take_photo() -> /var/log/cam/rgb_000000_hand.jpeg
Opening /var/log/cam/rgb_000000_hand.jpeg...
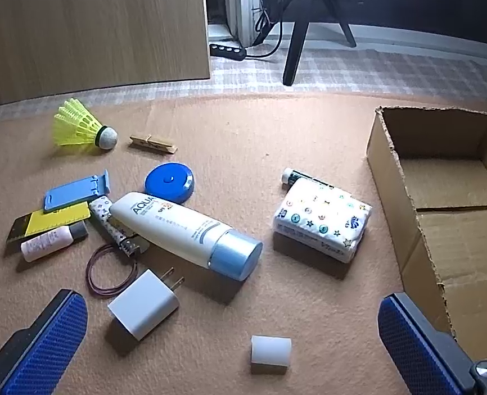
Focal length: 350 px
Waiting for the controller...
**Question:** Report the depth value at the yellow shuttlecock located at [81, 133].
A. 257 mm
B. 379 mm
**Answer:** B.

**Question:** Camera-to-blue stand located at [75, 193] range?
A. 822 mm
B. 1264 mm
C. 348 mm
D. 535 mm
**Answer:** C.

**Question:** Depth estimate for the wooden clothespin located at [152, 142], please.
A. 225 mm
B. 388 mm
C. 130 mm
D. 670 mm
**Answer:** B.

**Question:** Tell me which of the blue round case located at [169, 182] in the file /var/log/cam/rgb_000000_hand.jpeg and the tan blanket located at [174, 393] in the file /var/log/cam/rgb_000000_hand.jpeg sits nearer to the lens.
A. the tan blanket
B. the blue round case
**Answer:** A.

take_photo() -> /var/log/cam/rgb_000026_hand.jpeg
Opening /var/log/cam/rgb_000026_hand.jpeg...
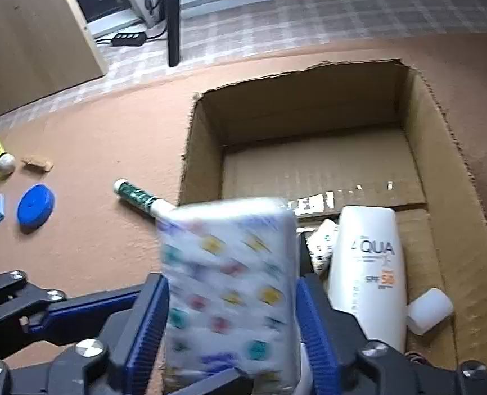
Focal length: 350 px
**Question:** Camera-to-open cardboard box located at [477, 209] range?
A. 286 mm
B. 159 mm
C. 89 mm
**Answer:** B.

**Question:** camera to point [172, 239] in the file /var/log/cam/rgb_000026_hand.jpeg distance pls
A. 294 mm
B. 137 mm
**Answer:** B.

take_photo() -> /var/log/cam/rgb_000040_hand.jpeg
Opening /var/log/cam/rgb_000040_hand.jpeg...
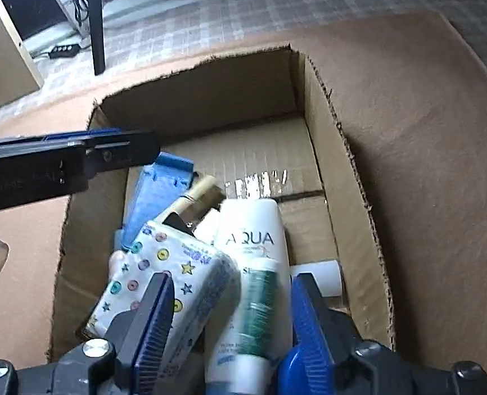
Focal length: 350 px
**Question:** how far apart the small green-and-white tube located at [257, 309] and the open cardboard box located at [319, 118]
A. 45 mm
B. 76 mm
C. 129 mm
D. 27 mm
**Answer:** C.

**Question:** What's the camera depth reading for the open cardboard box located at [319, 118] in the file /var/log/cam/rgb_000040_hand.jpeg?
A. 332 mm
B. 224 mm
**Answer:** B.

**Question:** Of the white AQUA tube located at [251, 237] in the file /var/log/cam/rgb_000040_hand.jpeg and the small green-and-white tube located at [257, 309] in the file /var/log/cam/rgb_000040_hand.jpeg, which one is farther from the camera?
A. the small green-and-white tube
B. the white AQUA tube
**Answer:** B.

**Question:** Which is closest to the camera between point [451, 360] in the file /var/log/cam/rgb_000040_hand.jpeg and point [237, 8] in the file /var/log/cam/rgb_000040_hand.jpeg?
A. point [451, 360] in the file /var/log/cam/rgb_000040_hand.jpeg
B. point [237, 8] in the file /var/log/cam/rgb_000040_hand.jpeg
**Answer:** A.

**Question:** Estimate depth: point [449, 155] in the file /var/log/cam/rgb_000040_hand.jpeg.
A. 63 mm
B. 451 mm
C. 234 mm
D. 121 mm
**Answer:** C.

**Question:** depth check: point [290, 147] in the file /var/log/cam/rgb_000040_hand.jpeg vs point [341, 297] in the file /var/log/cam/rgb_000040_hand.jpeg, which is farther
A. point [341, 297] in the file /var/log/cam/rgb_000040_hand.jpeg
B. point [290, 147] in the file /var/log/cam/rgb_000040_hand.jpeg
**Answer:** B.

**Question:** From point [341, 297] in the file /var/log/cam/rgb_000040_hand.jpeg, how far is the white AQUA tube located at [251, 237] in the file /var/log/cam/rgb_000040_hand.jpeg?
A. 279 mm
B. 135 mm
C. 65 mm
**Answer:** C.

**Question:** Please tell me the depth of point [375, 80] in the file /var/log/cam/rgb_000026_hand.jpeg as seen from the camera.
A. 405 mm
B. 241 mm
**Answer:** B.

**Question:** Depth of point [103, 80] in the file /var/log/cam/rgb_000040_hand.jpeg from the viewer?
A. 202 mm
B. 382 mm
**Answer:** B.

